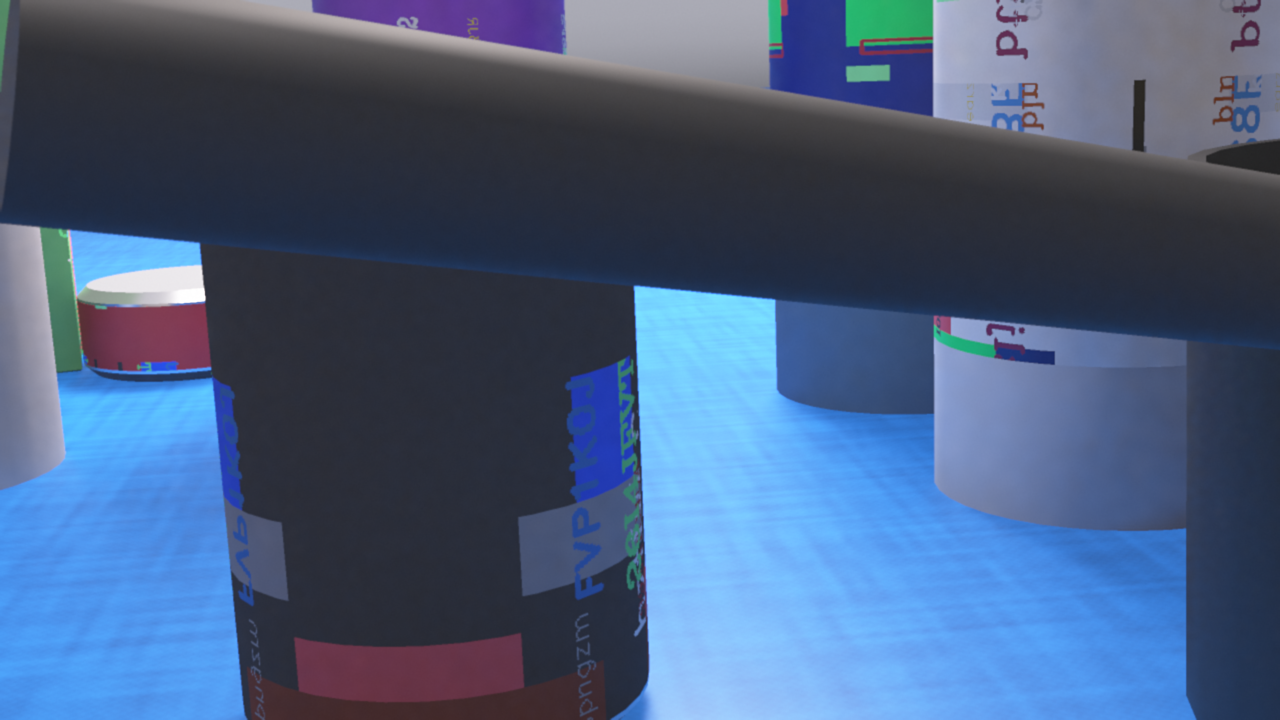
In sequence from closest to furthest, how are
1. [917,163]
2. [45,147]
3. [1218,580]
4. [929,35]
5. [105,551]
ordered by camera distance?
1. [45,147]
2. [917,163]
3. [1218,580]
4. [105,551]
5. [929,35]

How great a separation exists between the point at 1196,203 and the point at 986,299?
1.15 inches

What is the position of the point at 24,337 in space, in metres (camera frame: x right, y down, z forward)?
(-0.181, -0.007, 0.451)

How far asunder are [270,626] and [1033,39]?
217mm

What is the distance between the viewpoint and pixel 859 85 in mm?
476

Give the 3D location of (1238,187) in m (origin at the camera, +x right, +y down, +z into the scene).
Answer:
(0.070, -0.020, 0.180)

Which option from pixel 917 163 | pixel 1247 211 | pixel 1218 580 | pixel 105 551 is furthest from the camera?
pixel 105 551

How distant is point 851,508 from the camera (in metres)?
0.40

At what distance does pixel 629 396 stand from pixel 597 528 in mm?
24

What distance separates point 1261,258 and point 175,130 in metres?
0.12

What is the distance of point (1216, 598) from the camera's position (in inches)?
9.82

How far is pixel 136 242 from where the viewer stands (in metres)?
1.09

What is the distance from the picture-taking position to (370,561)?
24.1 cm

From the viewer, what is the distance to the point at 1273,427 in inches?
8.90

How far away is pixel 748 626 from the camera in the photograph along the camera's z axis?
12.46 inches

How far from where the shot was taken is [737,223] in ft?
0.49

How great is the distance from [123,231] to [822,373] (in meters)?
0.39

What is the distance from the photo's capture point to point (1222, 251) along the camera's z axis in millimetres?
176

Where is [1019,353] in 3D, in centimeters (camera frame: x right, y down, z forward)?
(9.2, -0.2, 37.1)

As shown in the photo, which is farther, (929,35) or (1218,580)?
(929,35)

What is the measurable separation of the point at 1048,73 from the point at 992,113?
17 mm

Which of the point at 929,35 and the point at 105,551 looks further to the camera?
the point at 929,35
